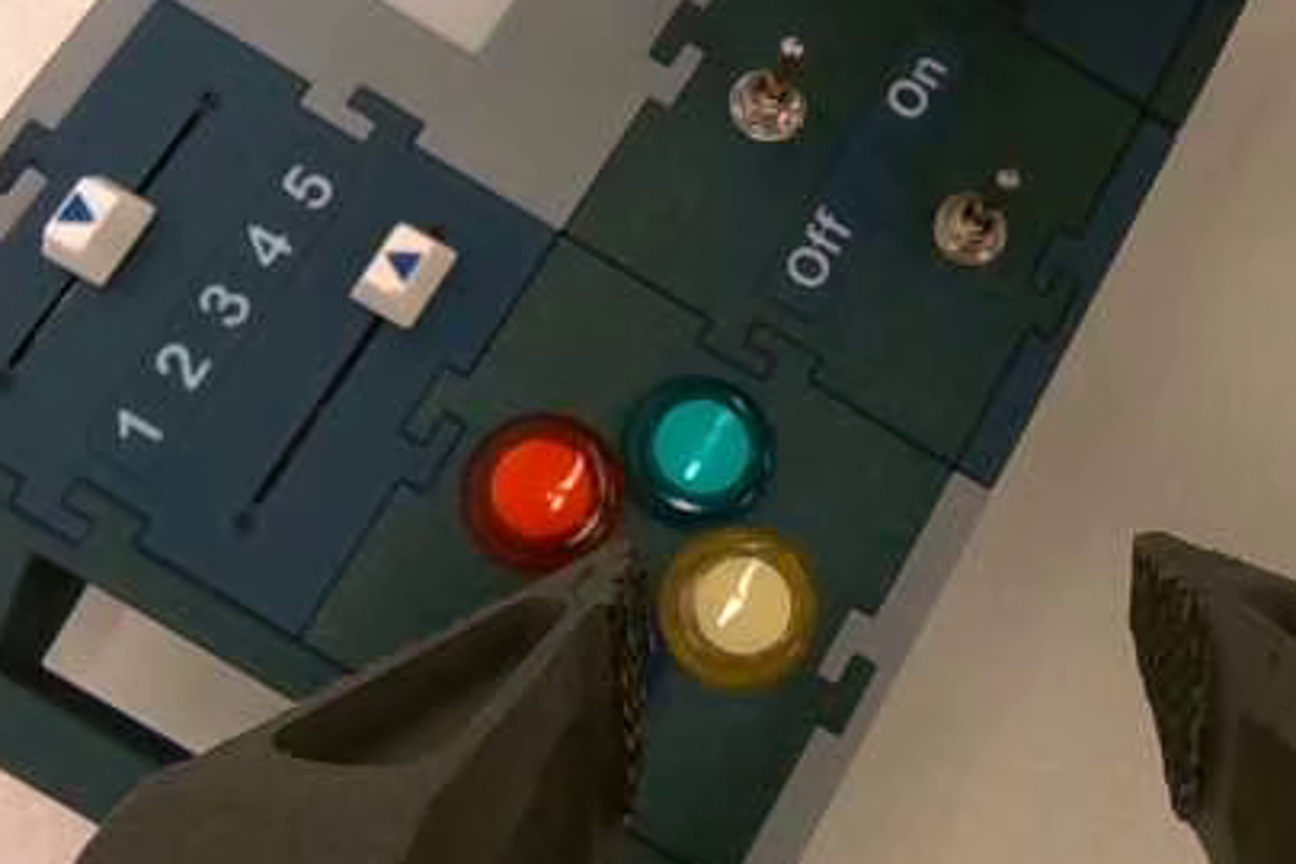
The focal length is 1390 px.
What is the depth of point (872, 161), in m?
0.311
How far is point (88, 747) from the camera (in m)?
0.262
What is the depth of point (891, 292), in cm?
30.6
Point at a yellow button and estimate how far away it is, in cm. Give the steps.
Location: (737, 606)
Endpoints: (737, 529), (737, 689)
Size in the image = 689 - 529 = 160 px
True size ≈ 3.2 cm
Depth = focal length * true size / size in the image = 1390 * 3.2 / 160 = 27.8 cm
